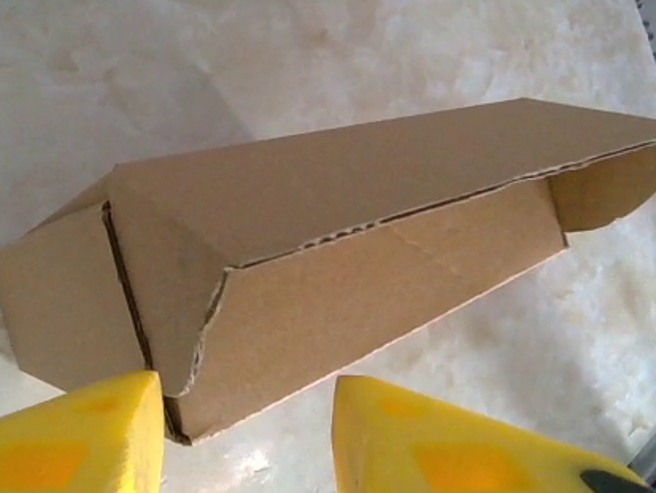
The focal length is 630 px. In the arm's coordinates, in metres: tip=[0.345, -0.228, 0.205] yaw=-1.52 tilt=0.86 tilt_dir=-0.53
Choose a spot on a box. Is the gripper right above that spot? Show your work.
Box: at (231, 242)
Where the gripper would land: (173, 389)
Error right in the image: about -0.002 m
Error up in the image: about 0.024 m
Image right, in the arm's axes = (cos(yaw), sin(yaw)) = (cos(-1.52), sin(-1.52)) = (0.051, -0.999)
Image up, in the arm's axes = (-sin(yaw), cos(yaw)) = (0.999, 0.051)
Move = error right * image right + error up * image up = -0.002 * (0.051, -0.999) + 0.024 * (0.999, 0.051) = (0.024, 0.003) m
New position = tip + move = (0.345, -0.228) + (0.024, 0.003) = (0.369, -0.225) m
Length of the move = sqrt(0.024^2 + 0.003^2) = 0.024 m
Lined up (within 0.02 m)? 0.024 >= 0.02, so no
